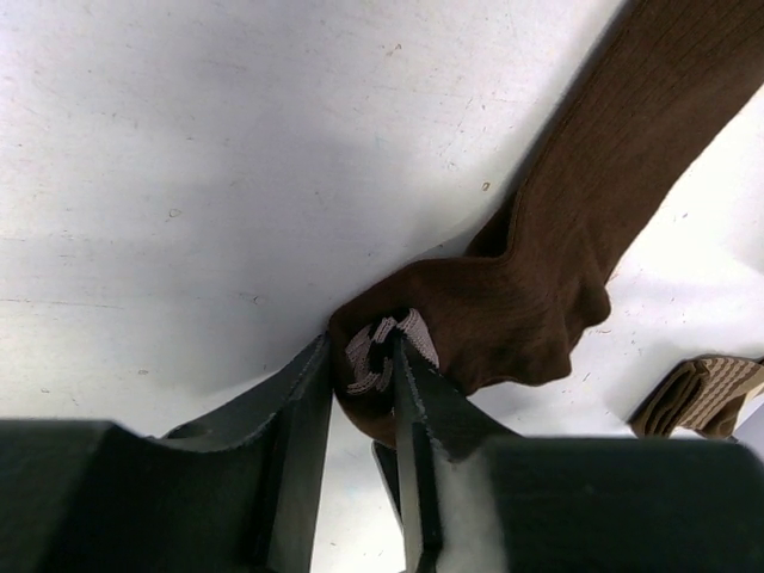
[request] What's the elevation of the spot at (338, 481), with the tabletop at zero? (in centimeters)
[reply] ~0.0 cm
